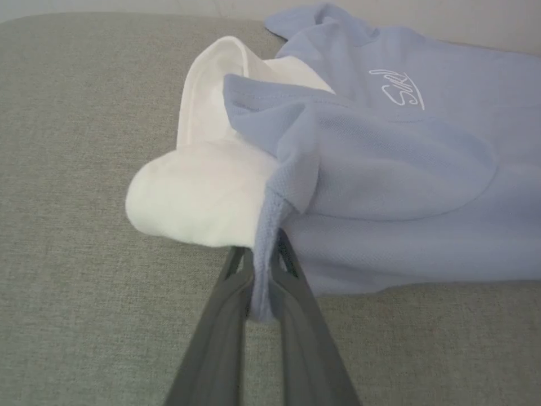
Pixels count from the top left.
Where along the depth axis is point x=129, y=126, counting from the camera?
About 0.205m
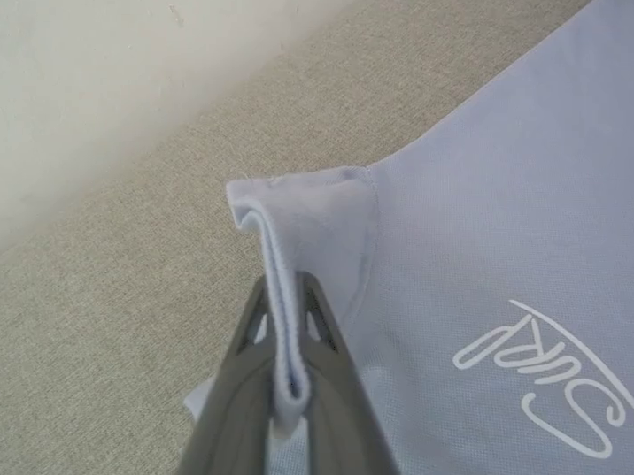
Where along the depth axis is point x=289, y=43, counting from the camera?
About 0.458m
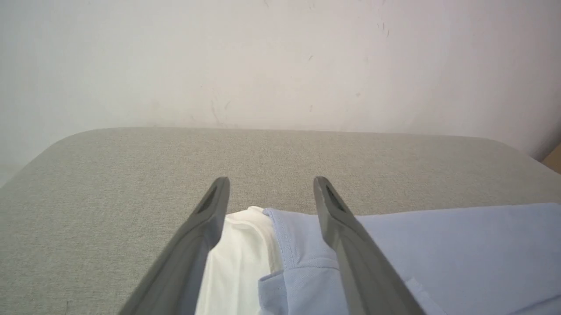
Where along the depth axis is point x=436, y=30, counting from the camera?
About 0.512m
